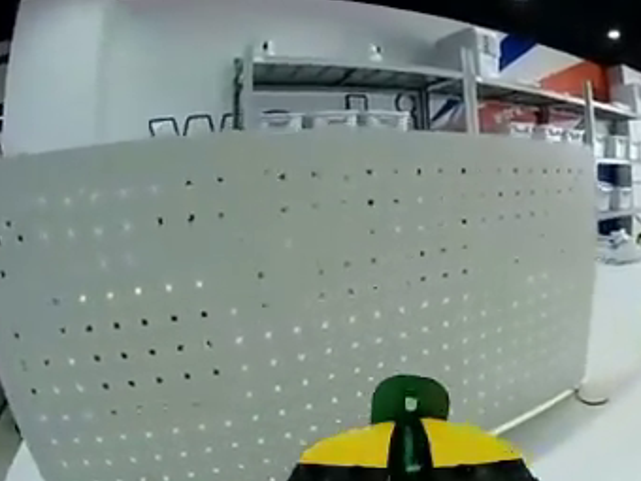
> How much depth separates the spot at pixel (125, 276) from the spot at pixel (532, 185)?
12 cm
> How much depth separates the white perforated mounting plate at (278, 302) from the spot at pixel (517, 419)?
11 cm
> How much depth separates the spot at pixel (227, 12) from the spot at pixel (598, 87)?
124 cm
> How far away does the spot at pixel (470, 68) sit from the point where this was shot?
242 cm
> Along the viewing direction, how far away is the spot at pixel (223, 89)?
259 cm
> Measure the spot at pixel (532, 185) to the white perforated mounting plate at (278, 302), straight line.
31 cm
